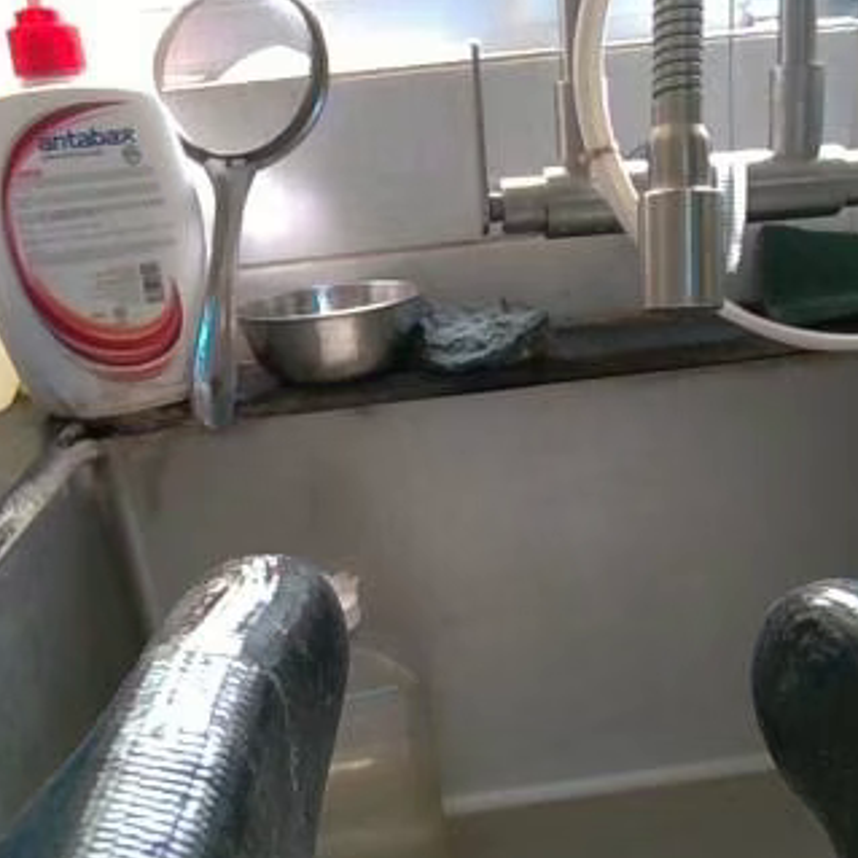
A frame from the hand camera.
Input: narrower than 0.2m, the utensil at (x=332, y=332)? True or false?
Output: true
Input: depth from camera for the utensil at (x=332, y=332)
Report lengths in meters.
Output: 0.471m
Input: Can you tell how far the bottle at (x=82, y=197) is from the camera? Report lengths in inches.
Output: 17.3in
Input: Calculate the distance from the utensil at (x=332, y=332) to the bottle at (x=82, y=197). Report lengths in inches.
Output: 4.5in
